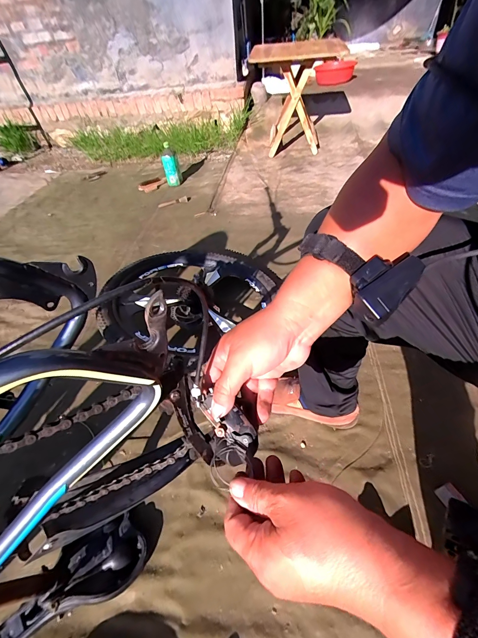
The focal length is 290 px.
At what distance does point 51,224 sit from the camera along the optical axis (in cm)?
146.2

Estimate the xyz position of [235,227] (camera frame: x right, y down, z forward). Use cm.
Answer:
(-1.6, -41.0, 130.9)

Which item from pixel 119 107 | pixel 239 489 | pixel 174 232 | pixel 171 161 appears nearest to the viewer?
pixel 239 489

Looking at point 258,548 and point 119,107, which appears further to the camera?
point 119,107

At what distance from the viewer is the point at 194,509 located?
0.580m

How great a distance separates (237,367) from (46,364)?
0.503 ft

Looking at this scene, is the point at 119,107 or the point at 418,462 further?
the point at 119,107

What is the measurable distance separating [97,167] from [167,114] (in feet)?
2.202

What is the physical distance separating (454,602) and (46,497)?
307 millimetres

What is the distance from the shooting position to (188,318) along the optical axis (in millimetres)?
901

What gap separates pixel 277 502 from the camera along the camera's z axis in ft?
0.687

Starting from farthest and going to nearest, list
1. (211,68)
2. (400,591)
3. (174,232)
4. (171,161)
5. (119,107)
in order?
(119,107)
(211,68)
(171,161)
(174,232)
(400,591)

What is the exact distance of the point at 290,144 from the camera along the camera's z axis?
6.346 ft

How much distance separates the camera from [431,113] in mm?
228

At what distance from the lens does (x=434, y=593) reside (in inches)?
5.93

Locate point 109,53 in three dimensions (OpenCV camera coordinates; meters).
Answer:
(-0.872, -1.788, 1.967)

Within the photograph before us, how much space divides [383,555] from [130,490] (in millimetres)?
442

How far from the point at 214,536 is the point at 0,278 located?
1.810 ft

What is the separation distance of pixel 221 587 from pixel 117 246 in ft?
4.047

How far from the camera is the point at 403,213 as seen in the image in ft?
0.926

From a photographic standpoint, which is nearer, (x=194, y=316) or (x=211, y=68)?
(x=194, y=316)

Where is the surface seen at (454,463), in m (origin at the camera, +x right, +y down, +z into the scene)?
(0.455, 0.304, 0.617)

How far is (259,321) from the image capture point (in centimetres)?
28.4
